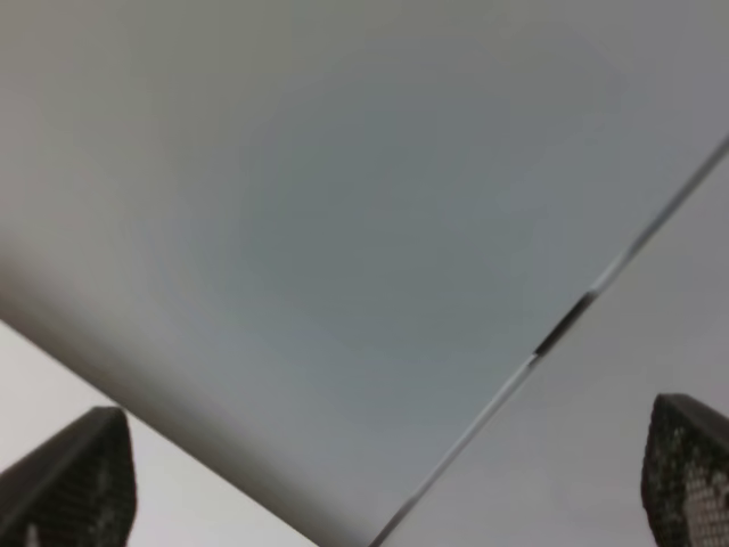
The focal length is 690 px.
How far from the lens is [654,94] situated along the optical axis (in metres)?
0.26

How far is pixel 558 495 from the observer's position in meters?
0.36

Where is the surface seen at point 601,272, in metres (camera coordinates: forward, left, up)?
(0.298, -0.100, 0.001)

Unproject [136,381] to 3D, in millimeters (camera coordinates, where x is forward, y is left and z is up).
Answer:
(436, 144, -66)

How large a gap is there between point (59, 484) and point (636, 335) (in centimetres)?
26.7

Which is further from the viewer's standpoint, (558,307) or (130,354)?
(130,354)

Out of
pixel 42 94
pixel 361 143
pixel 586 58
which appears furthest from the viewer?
pixel 42 94

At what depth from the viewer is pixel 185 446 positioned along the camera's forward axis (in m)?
0.45

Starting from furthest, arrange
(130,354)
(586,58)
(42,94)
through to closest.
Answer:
(130,354) > (42,94) > (586,58)

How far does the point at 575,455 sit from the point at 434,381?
0.253 feet

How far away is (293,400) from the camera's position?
15.57 inches

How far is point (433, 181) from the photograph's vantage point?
307 millimetres

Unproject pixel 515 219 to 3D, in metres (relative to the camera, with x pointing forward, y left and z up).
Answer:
(0.301, -0.064, 0.024)

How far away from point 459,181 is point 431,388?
113 mm

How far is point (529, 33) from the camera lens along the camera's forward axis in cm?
26.6

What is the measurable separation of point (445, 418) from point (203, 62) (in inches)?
8.38

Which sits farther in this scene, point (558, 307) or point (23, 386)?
point (23, 386)

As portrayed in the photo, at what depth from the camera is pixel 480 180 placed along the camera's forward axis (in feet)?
0.98

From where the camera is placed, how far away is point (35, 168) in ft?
1.29

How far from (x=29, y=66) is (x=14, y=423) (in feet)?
0.63

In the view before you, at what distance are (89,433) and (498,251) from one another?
23.4 cm

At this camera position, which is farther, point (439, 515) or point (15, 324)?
point (15, 324)

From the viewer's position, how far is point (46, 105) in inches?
14.56
